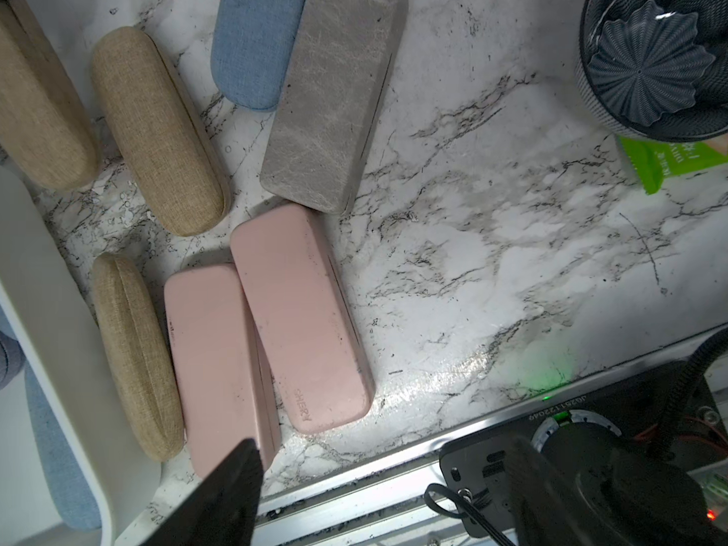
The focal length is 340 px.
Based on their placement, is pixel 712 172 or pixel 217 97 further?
pixel 217 97

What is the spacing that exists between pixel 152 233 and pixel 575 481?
377 mm

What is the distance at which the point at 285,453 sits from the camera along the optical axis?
1.005ft

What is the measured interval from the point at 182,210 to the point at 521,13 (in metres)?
0.294

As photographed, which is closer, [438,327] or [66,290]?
[438,327]

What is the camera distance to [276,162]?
25.6 centimetres

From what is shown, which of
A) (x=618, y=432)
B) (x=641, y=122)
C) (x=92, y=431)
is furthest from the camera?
(x=92, y=431)

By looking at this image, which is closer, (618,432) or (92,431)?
(618,432)

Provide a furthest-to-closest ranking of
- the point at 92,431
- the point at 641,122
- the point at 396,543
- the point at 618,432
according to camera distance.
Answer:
1. the point at 396,543
2. the point at 92,431
3. the point at 618,432
4. the point at 641,122

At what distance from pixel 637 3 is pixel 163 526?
33.3 cm

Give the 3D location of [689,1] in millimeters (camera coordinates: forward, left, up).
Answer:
(200, -206, 160)

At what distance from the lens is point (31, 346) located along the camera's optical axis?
258 mm

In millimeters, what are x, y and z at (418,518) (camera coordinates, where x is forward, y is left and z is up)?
(282, -47, -194)

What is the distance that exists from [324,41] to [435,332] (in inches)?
8.60

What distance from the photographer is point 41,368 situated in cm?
25.7

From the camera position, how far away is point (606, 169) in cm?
23.9

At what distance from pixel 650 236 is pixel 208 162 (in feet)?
1.124

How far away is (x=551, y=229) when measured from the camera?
250mm

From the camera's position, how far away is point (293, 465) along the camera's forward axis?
1.001 ft

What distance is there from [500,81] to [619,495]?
255mm

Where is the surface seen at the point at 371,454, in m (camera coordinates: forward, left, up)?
(0.289, -0.007, -0.145)

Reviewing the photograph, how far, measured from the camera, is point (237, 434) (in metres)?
0.275

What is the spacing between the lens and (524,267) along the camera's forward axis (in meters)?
0.255
